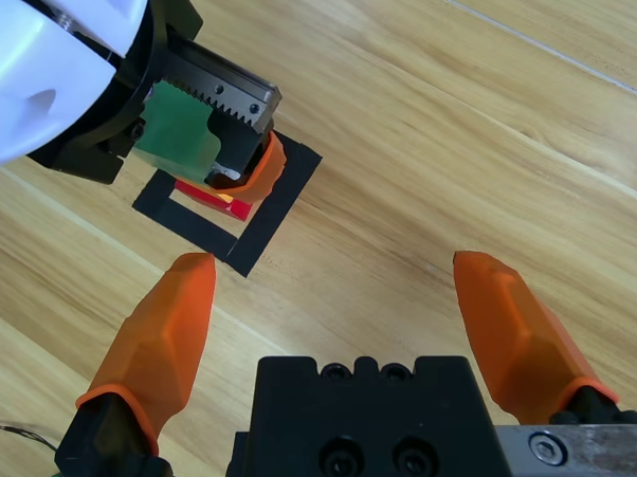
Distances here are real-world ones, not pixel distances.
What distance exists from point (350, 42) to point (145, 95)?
0.23m

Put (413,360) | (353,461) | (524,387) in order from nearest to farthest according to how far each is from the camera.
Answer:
(353,461) < (524,387) < (413,360)

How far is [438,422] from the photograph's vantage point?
70mm

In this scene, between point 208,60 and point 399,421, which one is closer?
point 399,421

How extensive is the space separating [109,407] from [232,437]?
224mm

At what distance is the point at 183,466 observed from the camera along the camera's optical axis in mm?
274

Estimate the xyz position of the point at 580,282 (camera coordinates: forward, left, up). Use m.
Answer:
(0.277, -0.177, -0.030)

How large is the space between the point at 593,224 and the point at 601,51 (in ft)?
0.42

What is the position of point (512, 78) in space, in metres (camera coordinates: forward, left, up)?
(0.301, -0.141, 0.116)

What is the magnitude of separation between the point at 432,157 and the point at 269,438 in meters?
0.26

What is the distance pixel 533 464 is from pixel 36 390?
1.077 feet

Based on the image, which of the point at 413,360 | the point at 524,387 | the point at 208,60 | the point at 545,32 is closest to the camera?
the point at 524,387

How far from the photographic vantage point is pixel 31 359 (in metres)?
0.29

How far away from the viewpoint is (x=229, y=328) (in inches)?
11.28

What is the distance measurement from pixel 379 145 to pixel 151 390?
0.809 feet

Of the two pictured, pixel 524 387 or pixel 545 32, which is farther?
pixel 545 32

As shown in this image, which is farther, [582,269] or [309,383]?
[582,269]

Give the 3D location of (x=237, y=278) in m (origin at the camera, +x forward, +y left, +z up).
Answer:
(0.292, 0.057, -0.028)

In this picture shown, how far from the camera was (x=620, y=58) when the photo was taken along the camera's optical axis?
29.7 centimetres

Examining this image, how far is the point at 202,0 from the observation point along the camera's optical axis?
327mm

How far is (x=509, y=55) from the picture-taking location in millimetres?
303

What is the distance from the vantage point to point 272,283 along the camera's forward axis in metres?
0.29

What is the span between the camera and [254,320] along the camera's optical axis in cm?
28.6
